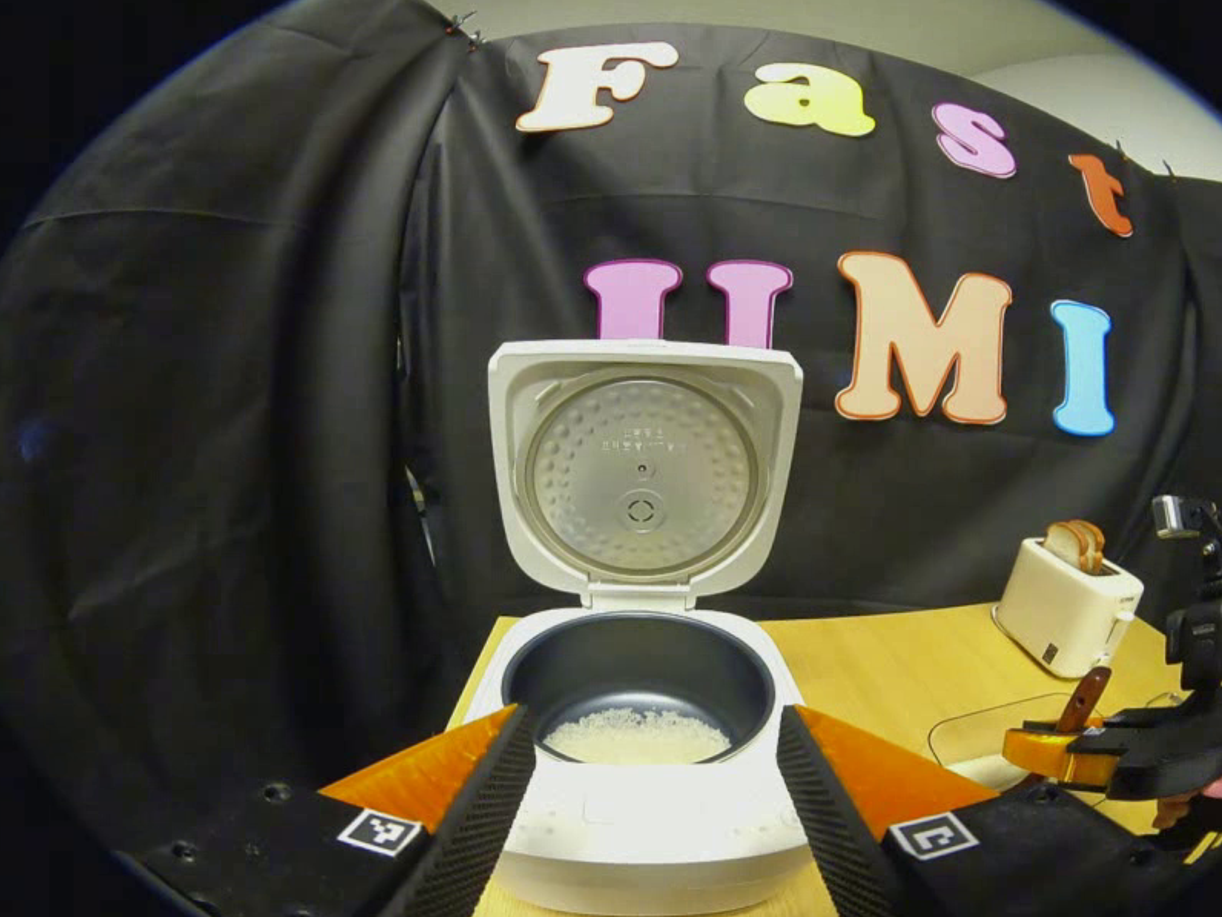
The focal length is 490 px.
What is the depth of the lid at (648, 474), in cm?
38.4
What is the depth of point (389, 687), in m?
0.615
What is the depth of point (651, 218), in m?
0.620
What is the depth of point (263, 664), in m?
0.389
